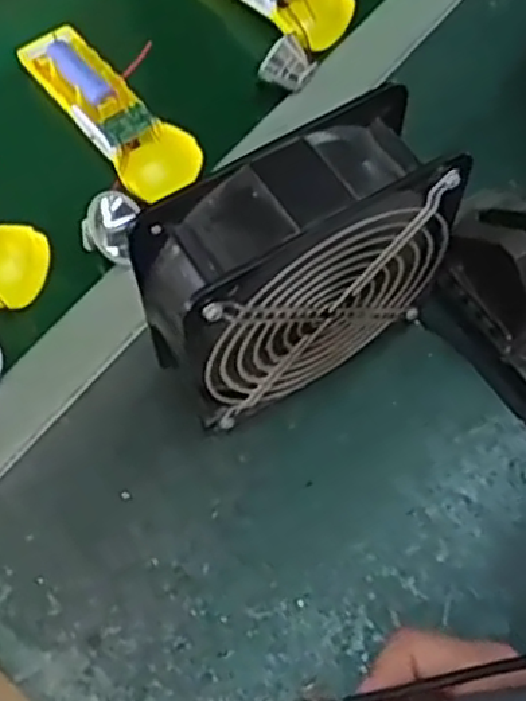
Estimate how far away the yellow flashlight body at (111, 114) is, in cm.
59.6
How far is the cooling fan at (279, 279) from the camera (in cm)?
44.8
